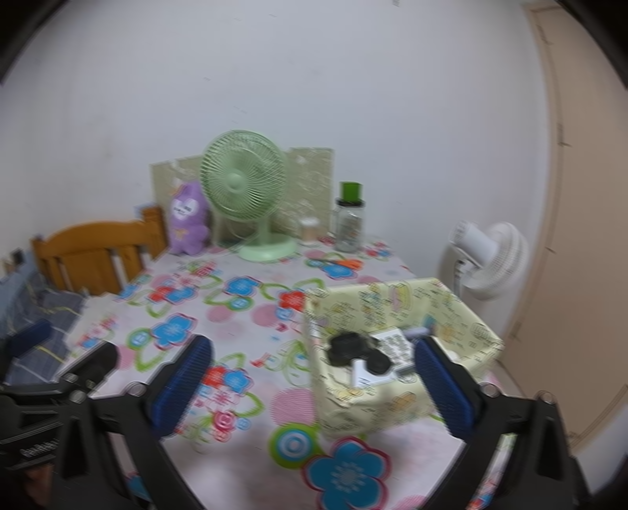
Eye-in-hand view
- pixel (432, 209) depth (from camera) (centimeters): 76
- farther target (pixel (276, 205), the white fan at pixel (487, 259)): white fan at pixel (487, 259)
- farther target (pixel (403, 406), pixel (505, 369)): pixel (505, 369)
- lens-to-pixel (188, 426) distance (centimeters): 21
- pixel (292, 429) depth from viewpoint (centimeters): 22
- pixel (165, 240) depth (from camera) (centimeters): 71
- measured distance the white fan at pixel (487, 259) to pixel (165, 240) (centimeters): 107
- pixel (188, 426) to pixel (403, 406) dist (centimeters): 23
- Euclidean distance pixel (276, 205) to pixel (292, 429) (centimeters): 45
